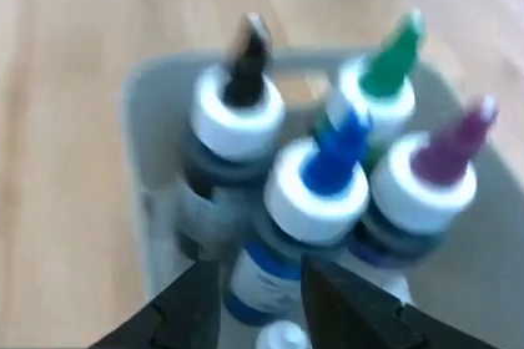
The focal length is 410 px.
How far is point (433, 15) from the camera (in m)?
0.35
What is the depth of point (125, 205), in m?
0.21
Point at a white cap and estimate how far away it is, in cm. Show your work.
Position in the image: (236, 130)
Edges: (194, 106), (280, 126)
Size in pixels = √((280 - 194)² + (126 - 106)²) = 88 px
Real size ≈ 2.8 cm
Distance = focal length · real size / size in pixels = 410 · 2.8 / 88 = 13.0 cm
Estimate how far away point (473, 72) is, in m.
0.32
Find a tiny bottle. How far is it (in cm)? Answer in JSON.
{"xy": [238, 104], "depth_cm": 12.3}
